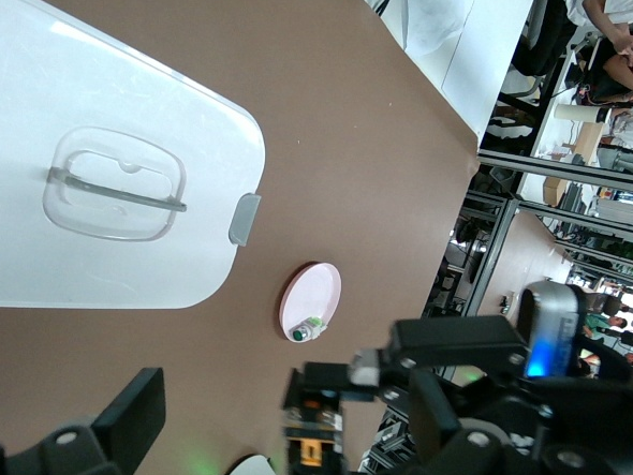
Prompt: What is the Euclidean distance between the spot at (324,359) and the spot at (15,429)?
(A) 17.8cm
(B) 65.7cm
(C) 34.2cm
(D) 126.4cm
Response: (B) 65.7cm

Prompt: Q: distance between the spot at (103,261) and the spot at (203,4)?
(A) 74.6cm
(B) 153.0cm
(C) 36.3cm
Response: (C) 36.3cm

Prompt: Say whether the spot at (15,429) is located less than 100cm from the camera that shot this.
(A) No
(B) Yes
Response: (B) Yes

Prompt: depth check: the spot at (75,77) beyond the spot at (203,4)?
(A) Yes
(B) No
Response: (B) No

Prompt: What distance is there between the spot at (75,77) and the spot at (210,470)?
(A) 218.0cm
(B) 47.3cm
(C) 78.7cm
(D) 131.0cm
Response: (C) 78.7cm

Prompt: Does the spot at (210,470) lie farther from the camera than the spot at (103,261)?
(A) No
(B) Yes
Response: (B) Yes

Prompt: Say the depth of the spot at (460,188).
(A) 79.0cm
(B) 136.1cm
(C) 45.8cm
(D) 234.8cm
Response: (B) 136.1cm

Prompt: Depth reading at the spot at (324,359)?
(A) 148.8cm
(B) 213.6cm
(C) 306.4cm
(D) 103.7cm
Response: (D) 103.7cm

